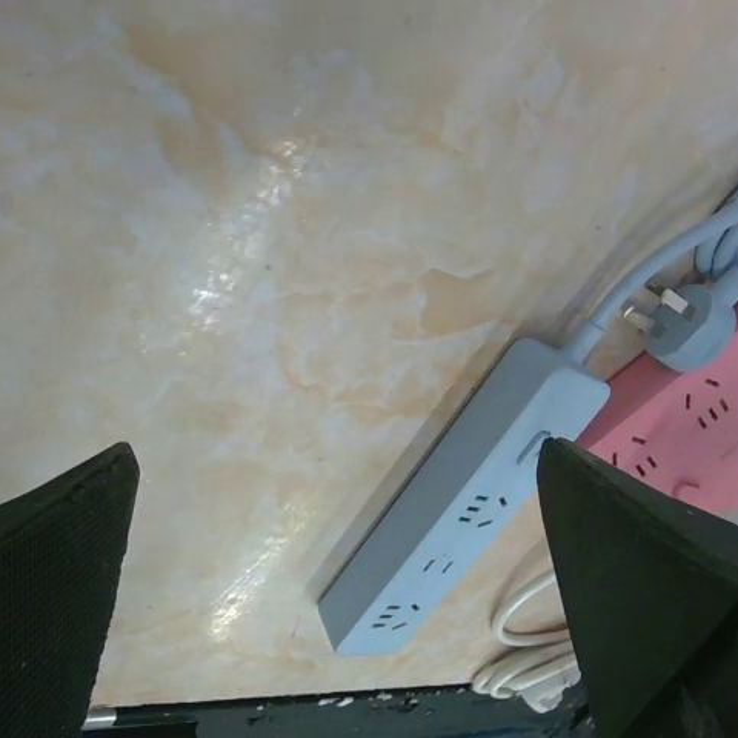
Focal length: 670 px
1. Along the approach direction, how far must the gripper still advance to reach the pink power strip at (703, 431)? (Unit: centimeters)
around 9.4 cm
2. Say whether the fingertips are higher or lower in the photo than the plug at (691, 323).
lower
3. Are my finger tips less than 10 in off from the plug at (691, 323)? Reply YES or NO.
YES
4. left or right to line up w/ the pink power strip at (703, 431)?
right
